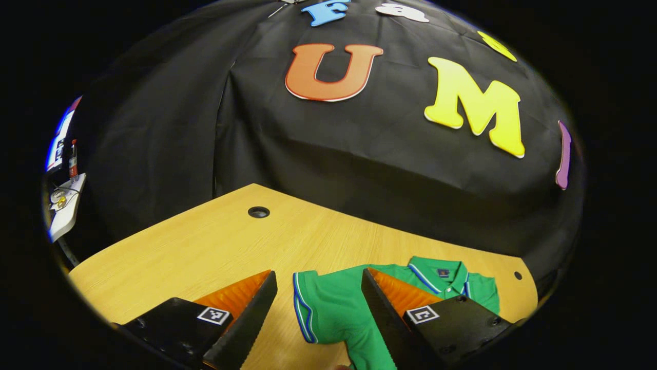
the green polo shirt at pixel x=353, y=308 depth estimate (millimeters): 181
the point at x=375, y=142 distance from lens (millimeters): 366
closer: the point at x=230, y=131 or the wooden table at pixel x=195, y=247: wooden table at pixel x=195, y=247
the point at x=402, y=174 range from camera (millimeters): 369
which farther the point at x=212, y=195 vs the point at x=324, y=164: point at x=212, y=195
